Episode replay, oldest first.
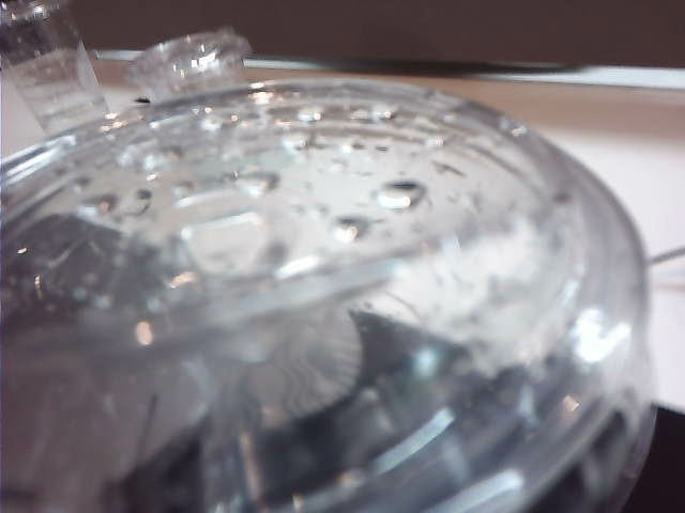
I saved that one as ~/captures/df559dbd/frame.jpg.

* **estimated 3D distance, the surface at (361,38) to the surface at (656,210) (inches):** 14.6
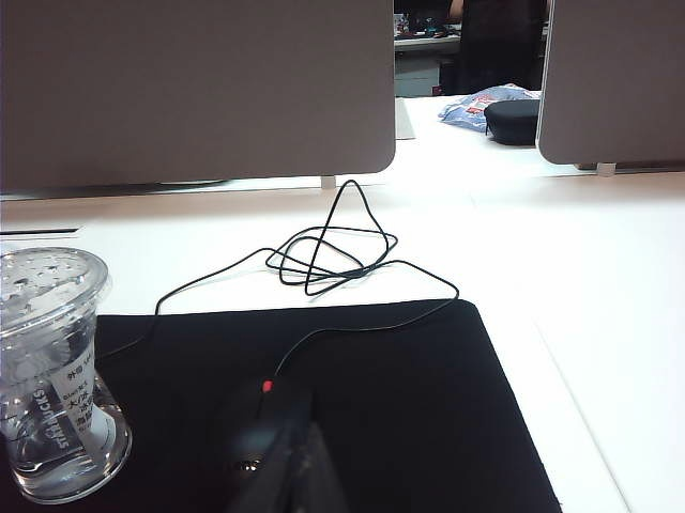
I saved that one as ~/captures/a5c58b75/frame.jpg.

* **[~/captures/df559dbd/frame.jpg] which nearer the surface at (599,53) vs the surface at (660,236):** surface at (660,236)
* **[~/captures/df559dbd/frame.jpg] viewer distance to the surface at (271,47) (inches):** 24.8
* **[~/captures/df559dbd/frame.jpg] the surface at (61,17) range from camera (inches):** 18.8
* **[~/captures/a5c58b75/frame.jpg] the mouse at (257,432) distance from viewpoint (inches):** 10.6
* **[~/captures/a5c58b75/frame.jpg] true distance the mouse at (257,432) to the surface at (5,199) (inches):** 28.9
